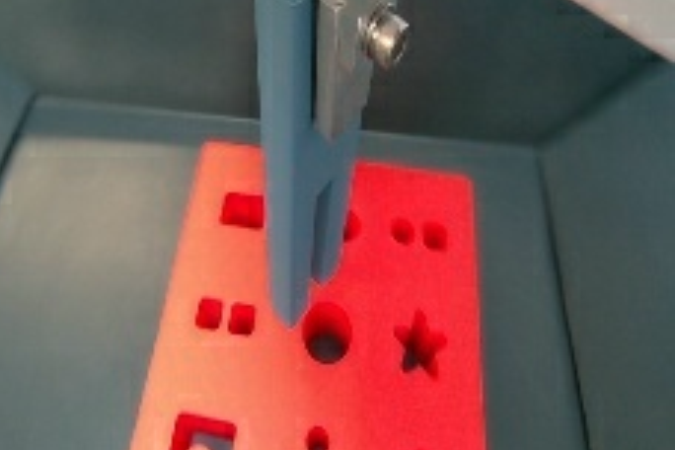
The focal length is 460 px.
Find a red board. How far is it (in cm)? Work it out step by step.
Pixel: (356, 430)
Edge pixels: (157, 339), (480, 383)
Size in the image = sqrt((480 - 157)^2 + (383 - 339)^2) = 326 px
True size: about 22.7 cm
Depth = focal length * true size / size in the image = 460 * 22.7 / 326 = 32.0 cm
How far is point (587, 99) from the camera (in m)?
0.411
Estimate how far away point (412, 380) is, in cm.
31.6
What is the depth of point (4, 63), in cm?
48.1
